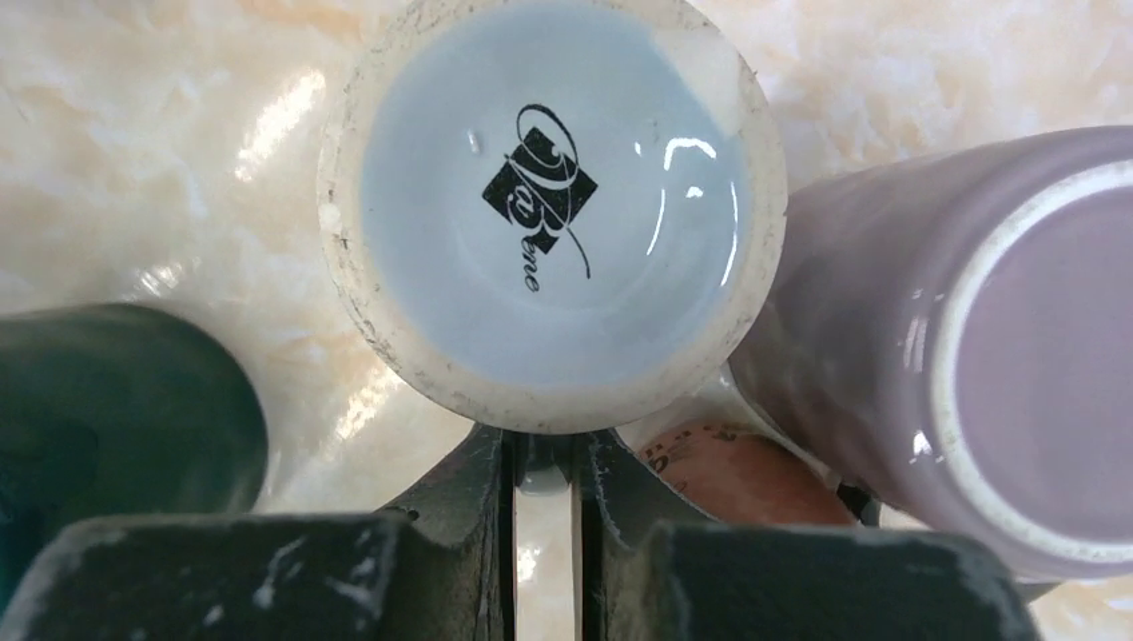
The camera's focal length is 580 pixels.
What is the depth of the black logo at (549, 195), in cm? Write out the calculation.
True size ≈ 1.4 cm
Endpoints: (506, 217), (589, 177)
Apparent size = √((589 - 506)² + (217 - 177)²) = 92 px
Distance = focal length · true size / apparent size = 580 · 1.4 / 92 = 8.8 cm
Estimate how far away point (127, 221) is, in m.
0.173
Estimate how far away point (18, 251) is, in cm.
17.4
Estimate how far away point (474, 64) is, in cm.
8.1
